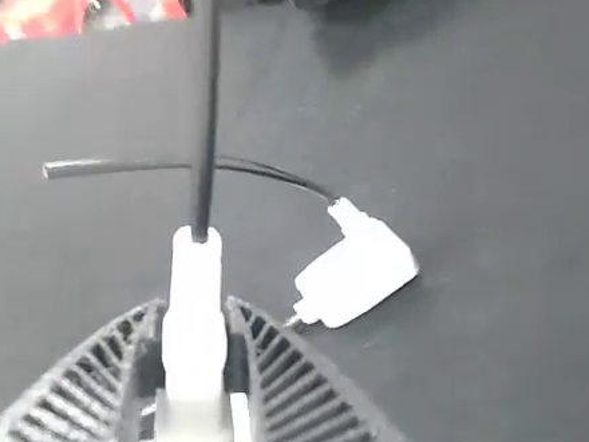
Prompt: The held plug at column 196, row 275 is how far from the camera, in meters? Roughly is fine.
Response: 0.12

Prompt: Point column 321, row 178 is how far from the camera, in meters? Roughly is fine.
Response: 0.36

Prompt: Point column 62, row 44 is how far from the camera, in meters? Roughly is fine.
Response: 0.65

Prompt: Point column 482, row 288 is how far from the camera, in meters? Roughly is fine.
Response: 0.28

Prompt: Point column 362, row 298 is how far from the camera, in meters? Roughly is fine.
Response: 0.28

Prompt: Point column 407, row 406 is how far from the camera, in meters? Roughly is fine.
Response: 0.26

